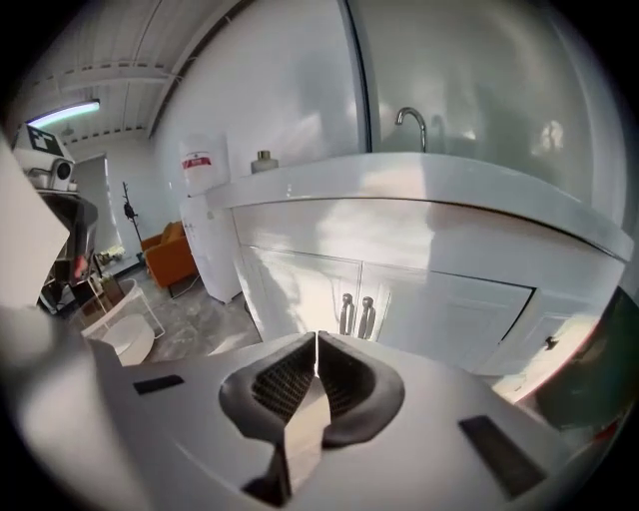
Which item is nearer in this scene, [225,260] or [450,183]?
[450,183]

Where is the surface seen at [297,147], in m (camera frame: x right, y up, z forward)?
(-0.109, 0.517, 0.619)

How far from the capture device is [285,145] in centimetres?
63.8

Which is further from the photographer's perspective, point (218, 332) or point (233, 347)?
point (218, 332)

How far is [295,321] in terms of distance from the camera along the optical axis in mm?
365

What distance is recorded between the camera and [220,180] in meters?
0.907

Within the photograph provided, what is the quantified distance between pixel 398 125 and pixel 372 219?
688 mm

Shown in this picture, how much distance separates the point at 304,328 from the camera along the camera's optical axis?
36.1cm

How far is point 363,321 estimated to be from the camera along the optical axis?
258 millimetres

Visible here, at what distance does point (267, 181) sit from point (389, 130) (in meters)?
0.694

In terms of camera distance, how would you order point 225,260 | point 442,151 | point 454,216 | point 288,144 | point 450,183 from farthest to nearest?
point 225,260 > point 288,144 > point 442,151 > point 454,216 > point 450,183

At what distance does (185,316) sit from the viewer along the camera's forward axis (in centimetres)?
90.1

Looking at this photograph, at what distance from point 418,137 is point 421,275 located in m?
0.694

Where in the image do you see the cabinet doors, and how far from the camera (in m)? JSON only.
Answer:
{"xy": [299, 283], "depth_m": 0.299}

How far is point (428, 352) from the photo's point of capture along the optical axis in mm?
221

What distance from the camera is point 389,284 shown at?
21.2 centimetres

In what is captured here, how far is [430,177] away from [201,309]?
1460 millimetres

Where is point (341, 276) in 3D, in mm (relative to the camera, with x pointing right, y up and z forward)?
(36, -34, 246)
